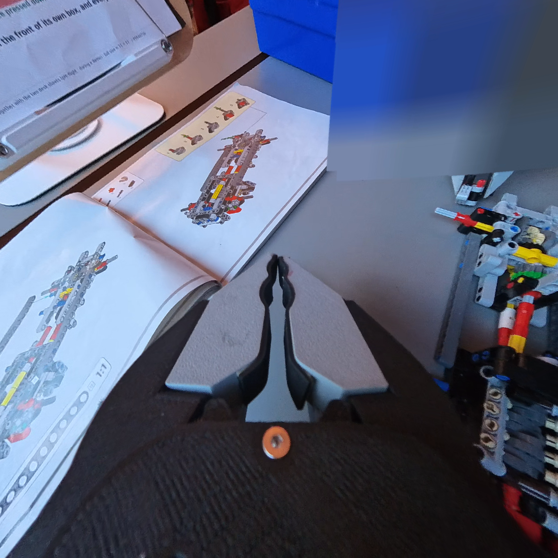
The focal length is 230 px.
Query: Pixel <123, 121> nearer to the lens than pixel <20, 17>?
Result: no
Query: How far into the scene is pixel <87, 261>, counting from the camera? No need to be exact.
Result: approximately 19 cm
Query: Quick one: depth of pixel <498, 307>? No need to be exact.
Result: approximately 17 cm
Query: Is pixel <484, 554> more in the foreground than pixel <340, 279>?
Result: yes
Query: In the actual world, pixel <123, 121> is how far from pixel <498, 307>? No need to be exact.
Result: approximately 46 cm
